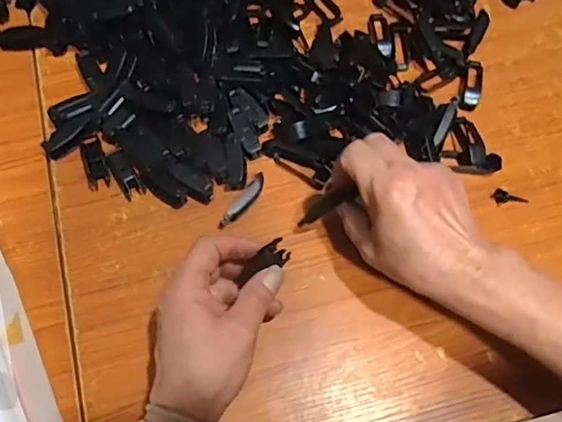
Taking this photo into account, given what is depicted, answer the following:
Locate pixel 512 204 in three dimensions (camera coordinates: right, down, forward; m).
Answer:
(0.198, -0.004, 0.442)

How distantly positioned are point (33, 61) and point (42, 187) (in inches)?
5.40

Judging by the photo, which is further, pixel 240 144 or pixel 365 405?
pixel 240 144

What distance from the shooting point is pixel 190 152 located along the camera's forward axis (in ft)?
1.424

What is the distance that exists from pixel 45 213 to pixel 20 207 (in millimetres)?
24

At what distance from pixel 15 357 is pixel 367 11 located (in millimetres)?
461

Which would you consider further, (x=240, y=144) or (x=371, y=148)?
(x=240, y=144)

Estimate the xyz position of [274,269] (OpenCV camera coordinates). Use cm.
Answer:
(-0.5, 4.2, 35.0)

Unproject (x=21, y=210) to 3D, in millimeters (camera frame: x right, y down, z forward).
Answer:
(-227, 0, 420)

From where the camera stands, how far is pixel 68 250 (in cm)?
40.5

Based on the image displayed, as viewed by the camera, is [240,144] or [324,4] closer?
[240,144]

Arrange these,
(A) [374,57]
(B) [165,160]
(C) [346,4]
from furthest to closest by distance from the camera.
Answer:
1. (C) [346,4]
2. (A) [374,57]
3. (B) [165,160]

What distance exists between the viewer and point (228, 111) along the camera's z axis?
45.4 centimetres

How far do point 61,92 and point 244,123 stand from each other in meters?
0.179

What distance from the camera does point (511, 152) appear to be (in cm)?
47.0

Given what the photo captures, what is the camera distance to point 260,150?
0.451 metres

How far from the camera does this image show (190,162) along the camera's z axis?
1.410 feet

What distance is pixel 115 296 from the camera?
390 mm

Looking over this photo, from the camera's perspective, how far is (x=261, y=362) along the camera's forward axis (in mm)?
374

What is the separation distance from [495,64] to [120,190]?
1.228 feet

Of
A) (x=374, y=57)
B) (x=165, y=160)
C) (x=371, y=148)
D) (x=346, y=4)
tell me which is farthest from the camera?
(x=346, y=4)

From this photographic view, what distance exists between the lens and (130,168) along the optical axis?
42.8cm

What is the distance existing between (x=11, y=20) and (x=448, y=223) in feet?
1.531
